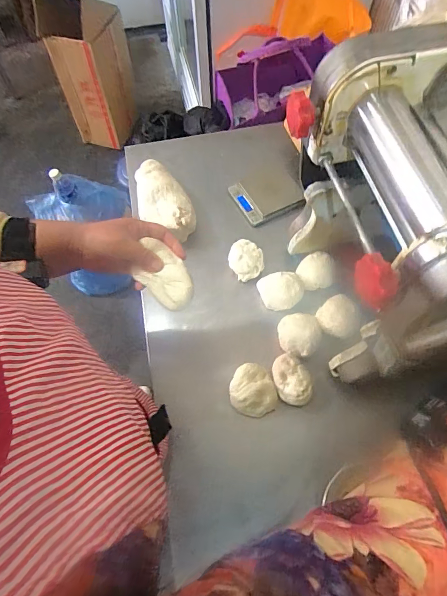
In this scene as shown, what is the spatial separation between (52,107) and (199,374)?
84.05 inches

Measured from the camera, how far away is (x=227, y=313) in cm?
62.8

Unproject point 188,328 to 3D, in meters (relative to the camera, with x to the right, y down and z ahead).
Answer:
(-0.059, 0.051, 0.616)

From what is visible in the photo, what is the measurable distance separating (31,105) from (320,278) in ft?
7.166

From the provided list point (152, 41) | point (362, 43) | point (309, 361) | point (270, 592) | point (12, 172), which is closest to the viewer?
point (270, 592)

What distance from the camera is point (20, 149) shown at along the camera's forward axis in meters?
1.964

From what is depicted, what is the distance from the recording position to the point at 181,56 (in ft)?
5.533

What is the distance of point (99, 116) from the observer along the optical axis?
175.8 cm

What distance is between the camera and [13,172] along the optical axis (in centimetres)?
193.4

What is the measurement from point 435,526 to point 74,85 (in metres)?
1.957

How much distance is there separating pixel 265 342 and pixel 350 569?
0.392m

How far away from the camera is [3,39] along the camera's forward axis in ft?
6.726

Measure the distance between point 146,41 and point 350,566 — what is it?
2759mm

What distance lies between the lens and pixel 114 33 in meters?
1.534

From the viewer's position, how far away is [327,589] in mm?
204

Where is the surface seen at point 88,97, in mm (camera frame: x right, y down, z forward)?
(-627, -929, 1690)

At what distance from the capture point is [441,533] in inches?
9.25

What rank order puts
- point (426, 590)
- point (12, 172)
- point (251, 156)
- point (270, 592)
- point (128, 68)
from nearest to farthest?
point (270, 592)
point (426, 590)
point (251, 156)
point (128, 68)
point (12, 172)

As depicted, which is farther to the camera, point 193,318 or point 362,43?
point 193,318

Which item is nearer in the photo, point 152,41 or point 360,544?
point 360,544

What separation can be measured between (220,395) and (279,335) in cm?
13.4

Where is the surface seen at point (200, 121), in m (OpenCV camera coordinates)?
(-0.061, -0.464, 0.959)

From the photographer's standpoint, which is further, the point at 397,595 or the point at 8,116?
the point at 8,116
